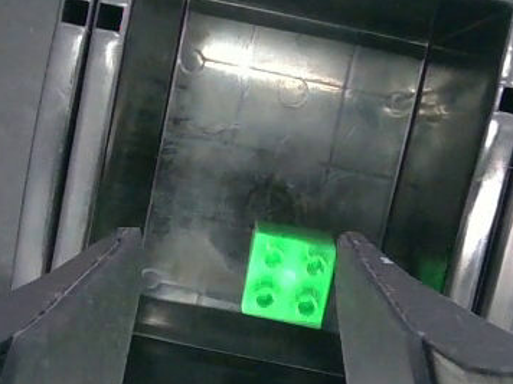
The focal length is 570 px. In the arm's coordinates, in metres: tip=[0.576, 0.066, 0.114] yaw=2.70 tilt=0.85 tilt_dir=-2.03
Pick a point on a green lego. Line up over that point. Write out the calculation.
Green lego: pixel (291, 262)
Going straight down, the gripper lands at: (238, 213)
Error right in the image ≈ 0.020 m
Error up in the image ≈ -0.016 m
Image right, in the arm's axes = (cos(yaw), sin(yaw)) = (cos(2.70), sin(2.70)) = (-0.904, 0.427)
Image up, in the arm's axes = (-sin(yaw), cos(yaw)) = (-0.427, -0.904)
Move = error right × image right + error up × image up = 0.020 × (-0.904, 0.427) + (-0.016) × (-0.427, -0.904) = (-0.011, 0.023) m
Target = tip + move = (0.576, 0.066) + (-0.011, 0.023) = (0.565, 0.089) m
Distance to move = √((-0.011)² + 0.023²) = 0.025 m
Lined up to begin with (within 0.02 m)? 0.025 ≥ 0.02, so no
